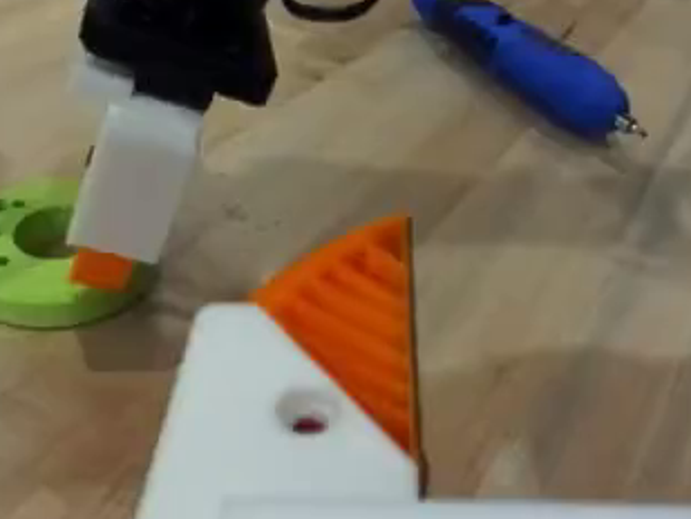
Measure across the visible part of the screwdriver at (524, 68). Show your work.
Physical size ≈ 4.1 cm
Endpoints: (513, 87), (546, 37)
Size in pixels = √((546 − 513)² + (87 − 37)²) = 60 px
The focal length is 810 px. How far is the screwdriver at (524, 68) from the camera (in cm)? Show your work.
Depth = focal length × physical size / size in pixels = 810 × 4.1 / 60 = 55.3 cm
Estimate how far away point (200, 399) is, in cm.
13.3
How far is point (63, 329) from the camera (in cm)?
35.4
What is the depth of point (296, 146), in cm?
49.4
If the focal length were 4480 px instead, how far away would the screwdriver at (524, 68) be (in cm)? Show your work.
Depth = focal length × physical size / size in pixels = 4480 × 4.1 / 60 = 306.1 cm
